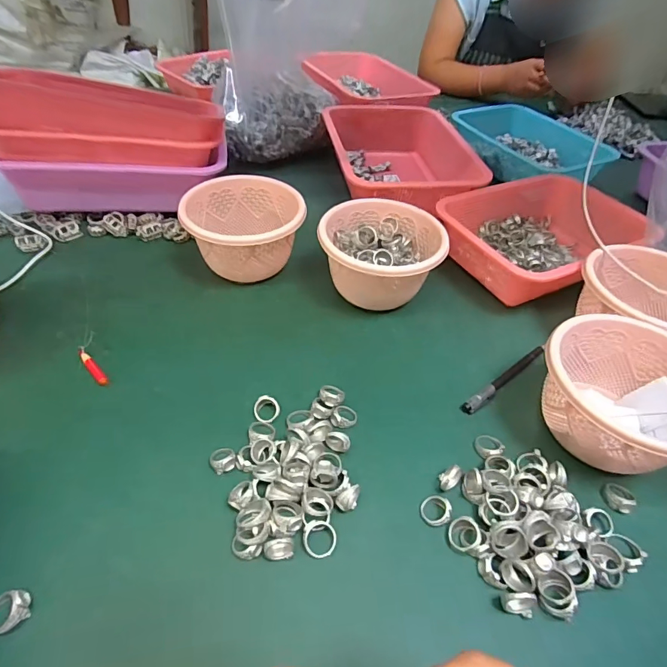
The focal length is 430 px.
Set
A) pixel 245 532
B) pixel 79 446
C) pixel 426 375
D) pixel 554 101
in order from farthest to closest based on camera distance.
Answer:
pixel 554 101
pixel 426 375
pixel 79 446
pixel 245 532

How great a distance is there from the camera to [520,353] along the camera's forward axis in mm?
481

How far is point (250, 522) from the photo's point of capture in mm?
328

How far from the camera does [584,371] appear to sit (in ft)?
1.48

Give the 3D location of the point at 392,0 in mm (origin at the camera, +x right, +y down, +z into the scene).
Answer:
(236, -1338, 1715)

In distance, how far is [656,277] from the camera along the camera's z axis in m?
0.52

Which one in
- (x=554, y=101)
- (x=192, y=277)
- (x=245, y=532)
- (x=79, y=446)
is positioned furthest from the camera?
(x=554, y=101)

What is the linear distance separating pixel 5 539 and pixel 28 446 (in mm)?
82

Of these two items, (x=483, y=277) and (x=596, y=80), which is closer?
(x=483, y=277)

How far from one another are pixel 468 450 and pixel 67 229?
592 mm

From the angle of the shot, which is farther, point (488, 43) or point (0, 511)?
point (488, 43)

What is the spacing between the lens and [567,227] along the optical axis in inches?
26.56

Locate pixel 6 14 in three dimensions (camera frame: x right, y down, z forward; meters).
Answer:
(-1.111, -1.085, 1.448)

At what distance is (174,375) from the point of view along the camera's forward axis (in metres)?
0.45

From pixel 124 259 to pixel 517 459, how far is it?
53.8cm

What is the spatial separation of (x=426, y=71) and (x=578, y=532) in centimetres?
122.7

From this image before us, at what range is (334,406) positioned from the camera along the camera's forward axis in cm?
41.6

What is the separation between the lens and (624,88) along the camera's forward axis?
1.09 metres

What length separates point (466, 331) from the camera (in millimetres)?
511

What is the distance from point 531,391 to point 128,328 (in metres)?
0.45

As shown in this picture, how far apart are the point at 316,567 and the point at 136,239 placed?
50.3 centimetres

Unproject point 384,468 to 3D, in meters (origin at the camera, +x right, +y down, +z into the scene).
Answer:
(0.047, 0.122, 0.385)

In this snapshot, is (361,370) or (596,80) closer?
(361,370)
